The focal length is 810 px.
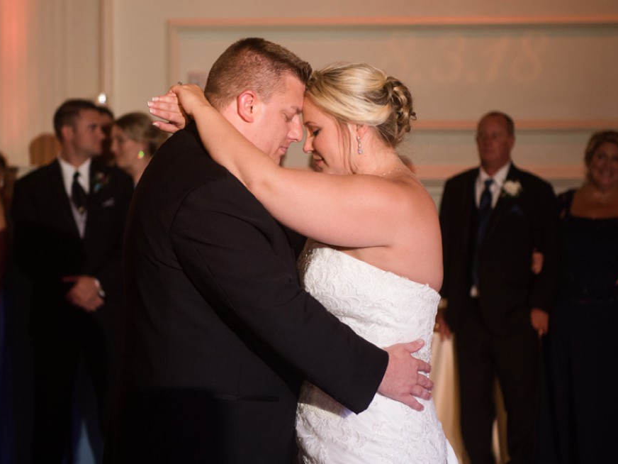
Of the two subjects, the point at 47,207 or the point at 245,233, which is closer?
the point at 245,233

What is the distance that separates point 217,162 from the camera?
226 centimetres

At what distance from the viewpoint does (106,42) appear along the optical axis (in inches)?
251

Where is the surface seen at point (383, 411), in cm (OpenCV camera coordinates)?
(23, 54, 244)

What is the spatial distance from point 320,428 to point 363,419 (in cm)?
14

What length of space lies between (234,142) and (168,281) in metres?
0.43

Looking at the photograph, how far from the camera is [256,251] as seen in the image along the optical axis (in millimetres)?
2134

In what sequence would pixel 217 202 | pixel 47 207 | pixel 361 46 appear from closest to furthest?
pixel 217 202, pixel 47 207, pixel 361 46

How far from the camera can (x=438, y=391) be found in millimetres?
5307

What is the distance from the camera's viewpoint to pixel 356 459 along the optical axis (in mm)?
2421

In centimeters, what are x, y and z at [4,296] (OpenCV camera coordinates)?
(-191, 40, 509)

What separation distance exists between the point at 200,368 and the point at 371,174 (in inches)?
34.6

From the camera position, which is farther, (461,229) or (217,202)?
(461,229)

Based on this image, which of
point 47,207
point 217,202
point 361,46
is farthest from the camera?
point 361,46

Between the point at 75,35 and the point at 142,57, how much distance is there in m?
0.56

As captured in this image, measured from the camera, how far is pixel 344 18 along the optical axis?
6.31 metres

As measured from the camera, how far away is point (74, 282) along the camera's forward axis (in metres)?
4.72

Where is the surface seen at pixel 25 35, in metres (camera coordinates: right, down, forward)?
(-2.22, -1.54, 6.35)

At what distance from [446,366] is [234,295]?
11.4 ft

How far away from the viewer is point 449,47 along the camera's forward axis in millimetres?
6352

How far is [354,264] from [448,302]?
281 centimetres

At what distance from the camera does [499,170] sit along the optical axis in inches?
210

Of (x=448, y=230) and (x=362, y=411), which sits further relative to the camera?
(x=448, y=230)
